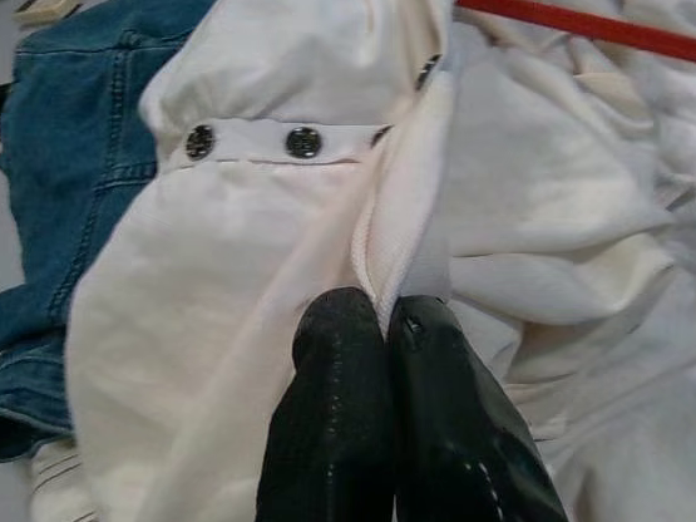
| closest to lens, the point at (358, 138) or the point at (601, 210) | the point at (358, 138) |
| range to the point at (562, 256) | 152 millimeters |
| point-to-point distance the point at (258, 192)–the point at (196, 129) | 28 millimeters |
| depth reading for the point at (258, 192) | 129 millimeters |
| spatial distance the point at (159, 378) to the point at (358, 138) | 81 millimeters |
